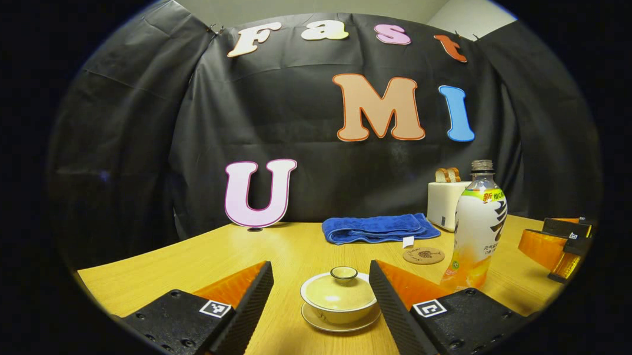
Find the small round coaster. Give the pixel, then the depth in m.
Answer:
[423, 255], 0.310 m

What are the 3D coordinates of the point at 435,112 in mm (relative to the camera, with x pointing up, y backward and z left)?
(319, -641, -502)

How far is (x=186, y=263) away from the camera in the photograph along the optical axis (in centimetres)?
29.1

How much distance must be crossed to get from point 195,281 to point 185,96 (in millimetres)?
947

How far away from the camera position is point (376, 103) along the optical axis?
66.7cm

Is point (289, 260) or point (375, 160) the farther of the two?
point (375, 160)

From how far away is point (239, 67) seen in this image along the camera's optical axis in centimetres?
74.7

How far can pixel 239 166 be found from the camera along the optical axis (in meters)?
0.753

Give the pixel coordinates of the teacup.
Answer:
[339,301]

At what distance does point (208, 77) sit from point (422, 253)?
1.179m

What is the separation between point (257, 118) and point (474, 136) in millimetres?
972

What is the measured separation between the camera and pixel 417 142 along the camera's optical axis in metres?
0.665

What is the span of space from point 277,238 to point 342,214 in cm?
29.6

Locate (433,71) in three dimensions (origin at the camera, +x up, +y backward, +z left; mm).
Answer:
(566, -618, -538)

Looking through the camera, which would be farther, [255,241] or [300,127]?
[300,127]

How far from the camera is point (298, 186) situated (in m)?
0.736

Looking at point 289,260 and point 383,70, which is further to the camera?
point 383,70

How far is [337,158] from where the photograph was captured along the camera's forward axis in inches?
27.75

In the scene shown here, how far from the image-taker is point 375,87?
0.668 metres
